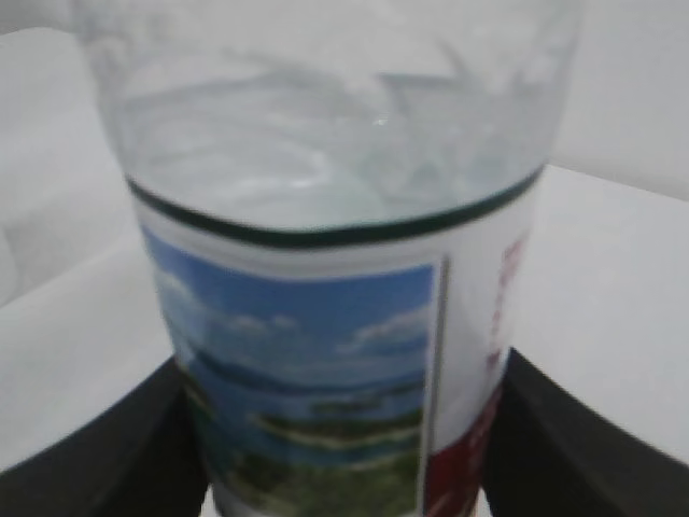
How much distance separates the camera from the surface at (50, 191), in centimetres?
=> 45.6 centimetres
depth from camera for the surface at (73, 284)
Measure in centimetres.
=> 35.5 centimetres
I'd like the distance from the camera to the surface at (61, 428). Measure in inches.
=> 10.4 inches
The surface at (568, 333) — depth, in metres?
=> 0.306 metres
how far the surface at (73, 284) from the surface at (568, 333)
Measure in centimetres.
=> 31.5 centimetres
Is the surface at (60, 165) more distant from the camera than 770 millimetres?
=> No
